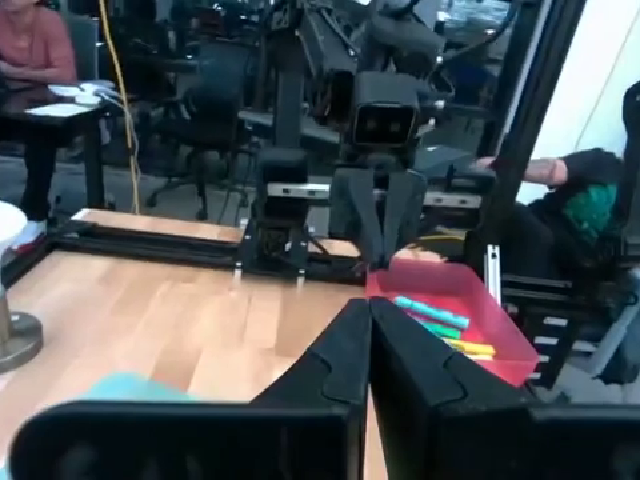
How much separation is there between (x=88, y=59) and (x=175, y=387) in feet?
7.713

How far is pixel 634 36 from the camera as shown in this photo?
2.687 m

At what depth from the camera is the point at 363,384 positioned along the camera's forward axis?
64 mm

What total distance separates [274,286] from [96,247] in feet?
1.015

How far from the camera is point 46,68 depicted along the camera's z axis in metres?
2.132

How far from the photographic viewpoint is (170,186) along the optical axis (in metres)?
3.182

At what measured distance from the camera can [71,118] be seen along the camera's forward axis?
1.776 metres

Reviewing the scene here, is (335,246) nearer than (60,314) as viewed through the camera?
No

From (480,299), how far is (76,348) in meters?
0.597

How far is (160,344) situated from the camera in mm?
566

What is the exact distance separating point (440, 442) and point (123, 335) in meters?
0.589

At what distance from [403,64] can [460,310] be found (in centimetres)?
50.0

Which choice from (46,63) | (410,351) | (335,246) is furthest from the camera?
(46,63)

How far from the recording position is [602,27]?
2.579 m

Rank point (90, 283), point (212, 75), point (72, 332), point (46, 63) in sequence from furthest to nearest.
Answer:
point (212, 75), point (46, 63), point (90, 283), point (72, 332)

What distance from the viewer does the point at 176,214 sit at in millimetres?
2772

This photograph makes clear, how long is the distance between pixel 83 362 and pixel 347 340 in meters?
0.541

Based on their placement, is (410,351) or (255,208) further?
(255,208)

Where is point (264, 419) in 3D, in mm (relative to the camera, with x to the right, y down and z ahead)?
(-4, 15, 35)

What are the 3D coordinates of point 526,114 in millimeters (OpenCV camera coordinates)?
(312, -190, 644)

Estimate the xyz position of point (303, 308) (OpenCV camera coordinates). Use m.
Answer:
(-0.026, 0.110, 0.694)

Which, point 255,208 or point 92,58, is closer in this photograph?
point 255,208

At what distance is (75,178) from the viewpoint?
2998 mm
